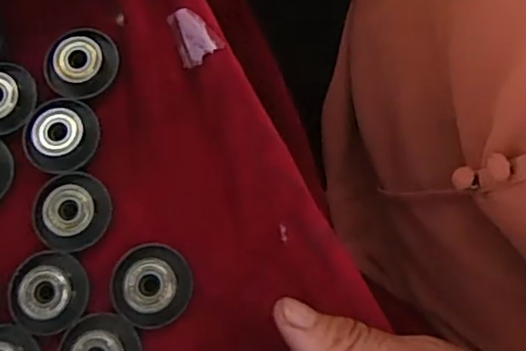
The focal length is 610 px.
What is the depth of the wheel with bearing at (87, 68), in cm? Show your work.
Endpoints: (44, 64), (119, 64)
True size ≈ 3.3 cm
Size in pixels = 119 − 44 = 75 px
Depth = focal length × true size / size in pixels = 610 × 3.3 / 75 = 26.8 cm
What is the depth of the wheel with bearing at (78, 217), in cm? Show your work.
Endpoints: (73, 172), (73, 252)
True size ≈ 3.4 cm
Size in pixels = 252 − 172 = 80 px
Depth = focal length × true size / size in pixels = 610 × 3.4 / 80 = 25.9 cm
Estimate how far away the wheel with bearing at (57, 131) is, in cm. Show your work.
Endpoints: (22, 136), (100, 136)
True size ≈ 3.4 cm
Size in pixels = 100 − 22 = 78 px
Depth = focal length × true size / size in pixels = 610 × 3.4 / 78 = 26.6 cm
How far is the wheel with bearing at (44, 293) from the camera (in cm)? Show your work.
Endpoints: (48, 250), (48, 335)
True size ≈ 3.5 cm
Size in pixels = 335 − 250 = 85 px
Depth = focal length × true size / size in pixels = 610 × 3.5 / 85 = 25.1 cm
